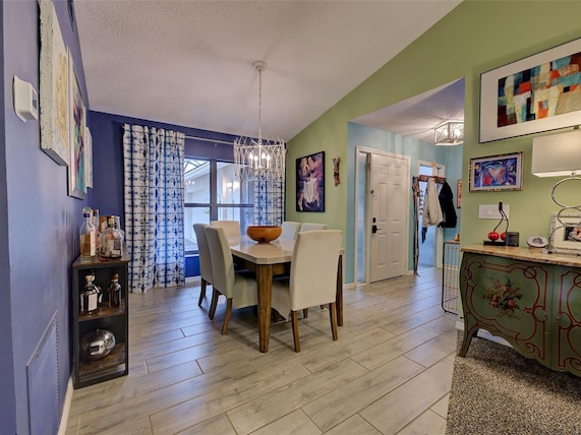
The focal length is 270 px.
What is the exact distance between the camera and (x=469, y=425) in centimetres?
147

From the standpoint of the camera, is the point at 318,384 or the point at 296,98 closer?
the point at 318,384

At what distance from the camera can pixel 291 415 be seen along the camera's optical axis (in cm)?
153

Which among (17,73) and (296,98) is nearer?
(17,73)

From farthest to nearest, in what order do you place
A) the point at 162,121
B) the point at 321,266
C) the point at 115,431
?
1. the point at 162,121
2. the point at 321,266
3. the point at 115,431

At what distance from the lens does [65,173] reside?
1.62m

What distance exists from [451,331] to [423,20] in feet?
9.99

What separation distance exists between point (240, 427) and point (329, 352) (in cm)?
95

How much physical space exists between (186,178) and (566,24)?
14.4 feet

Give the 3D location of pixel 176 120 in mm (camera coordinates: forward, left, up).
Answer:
(3880, 1621, 1382)

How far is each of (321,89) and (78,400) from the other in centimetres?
374

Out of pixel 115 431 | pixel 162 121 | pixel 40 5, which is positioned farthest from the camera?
pixel 162 121

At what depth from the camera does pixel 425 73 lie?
2.88 meters

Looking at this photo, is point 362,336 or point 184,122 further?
point 184,122

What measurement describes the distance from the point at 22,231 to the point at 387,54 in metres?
3.52

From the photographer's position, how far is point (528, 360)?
2.12 meters

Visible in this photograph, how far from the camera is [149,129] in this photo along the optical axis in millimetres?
3733

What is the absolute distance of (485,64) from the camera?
2455 millimetres

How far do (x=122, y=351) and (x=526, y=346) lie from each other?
2776mm

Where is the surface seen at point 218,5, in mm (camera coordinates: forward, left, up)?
(2203, 584, 1712)

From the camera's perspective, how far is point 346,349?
2.24 m

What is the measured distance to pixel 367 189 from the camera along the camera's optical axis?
412 centimetres

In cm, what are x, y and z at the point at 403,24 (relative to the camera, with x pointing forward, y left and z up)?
(272, -112, 192)
